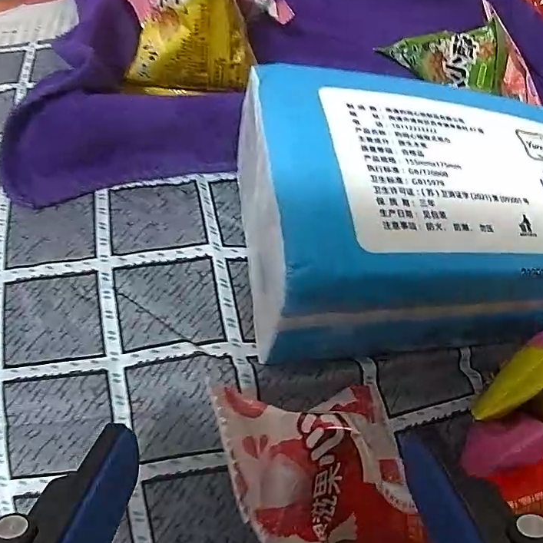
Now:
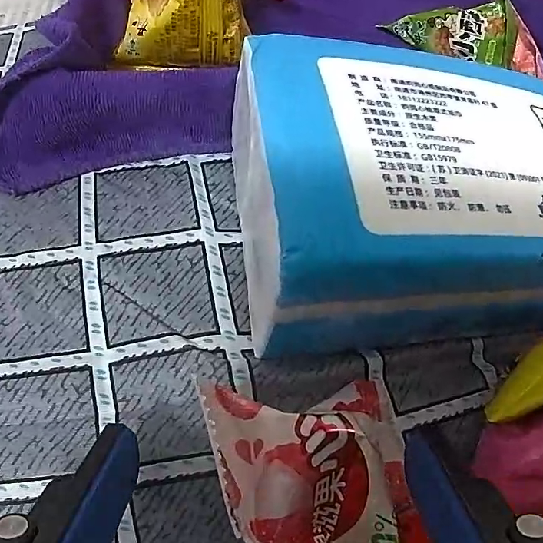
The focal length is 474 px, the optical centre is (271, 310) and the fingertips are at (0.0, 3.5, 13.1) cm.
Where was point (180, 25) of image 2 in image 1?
[189, 51]
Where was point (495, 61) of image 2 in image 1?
[486, 84]
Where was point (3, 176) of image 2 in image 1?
[22, 190]
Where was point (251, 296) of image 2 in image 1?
[256, 307]
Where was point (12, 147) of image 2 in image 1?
[31, 163]
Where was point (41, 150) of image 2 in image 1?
[59, 167]
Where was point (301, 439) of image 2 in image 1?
[302, 435]
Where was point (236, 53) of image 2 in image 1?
[243, 78]
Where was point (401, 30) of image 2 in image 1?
[397, 53]
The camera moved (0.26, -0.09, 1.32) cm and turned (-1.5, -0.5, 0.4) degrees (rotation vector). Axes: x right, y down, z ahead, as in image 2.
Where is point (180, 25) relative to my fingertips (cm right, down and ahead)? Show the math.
Same point in image 1: (189, 51)
Lens distortion: too large to triangulate
Depth by eye ≈ 15.6 cm
Right of the camera ≈ -3.5 cm
Down from the camera ≈ -11.0 cm
Offset = (right, down, depth) - fingertips = (-3.5, -11.0, 15.6) - (0.0, 3.5, 13.1) = (-3.5, -14.5, 2.5) cm
Between the fingers? no
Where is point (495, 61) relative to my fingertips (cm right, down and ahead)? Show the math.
Same point in image 1: (486, 84)
Lens distortion: too large to triangulate
Depth by eye ≈ 19.7 cm
Right of the camera ≈ 11.4 cm
Down from the camera ≈ -12.7 cm
Offset = (right, down, depth) - fingertips = (11.4, -12.7, 19.7) - (0.0, 3.5, 13.1) = (11.4, -16.2, 6.6) cm
Between the fingers? no
